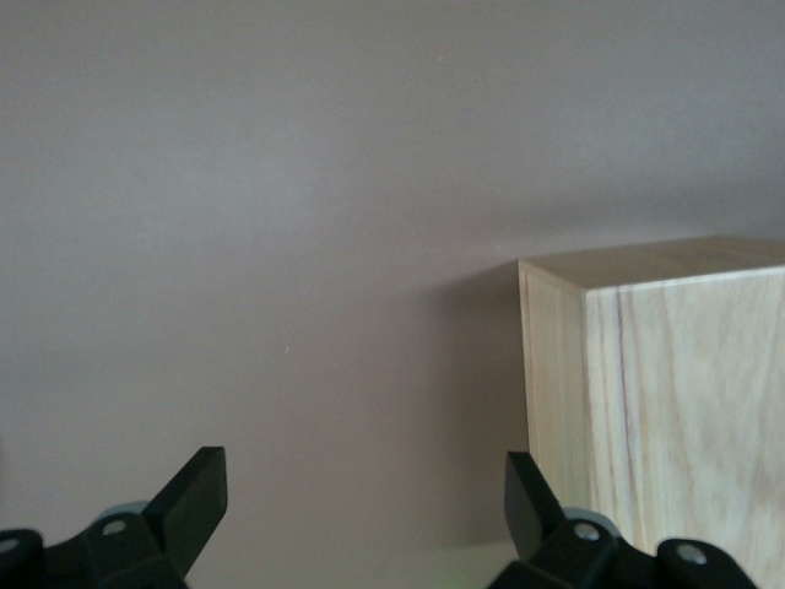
Input: In the photo, does the block appear to the left of the hand? (yes/no)
Output: no
Input: Would the gripper still be short of the block after advancing 0.33 m in the direction it points? (yes/no)
Output: no
